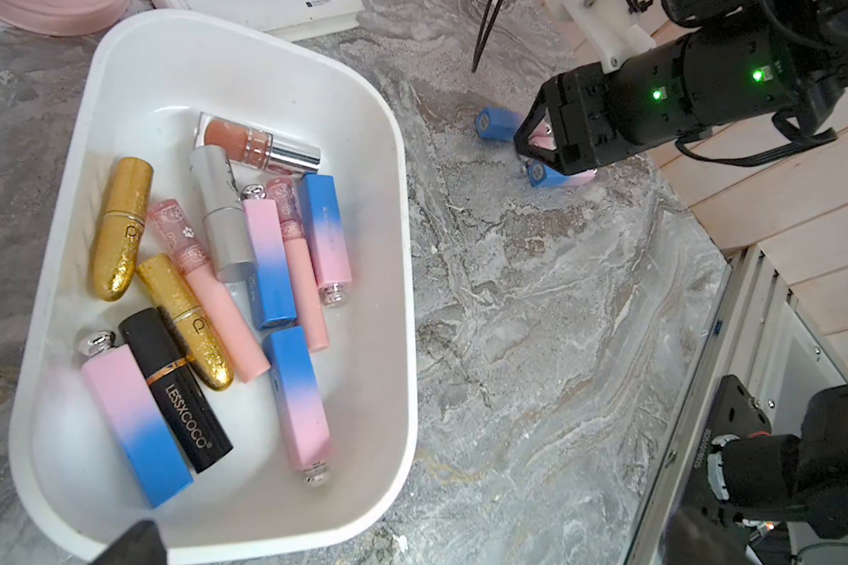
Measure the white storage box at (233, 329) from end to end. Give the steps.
Actual span ~ 24.4 cm
Endpoints: (185, 563), (292, 45)
Apparent span = sqrt((292 - 185)**2 + (563 - 45)**2) = 529 px
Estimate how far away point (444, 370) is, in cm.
35.1
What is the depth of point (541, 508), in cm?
35.3
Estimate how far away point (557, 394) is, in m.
0.40
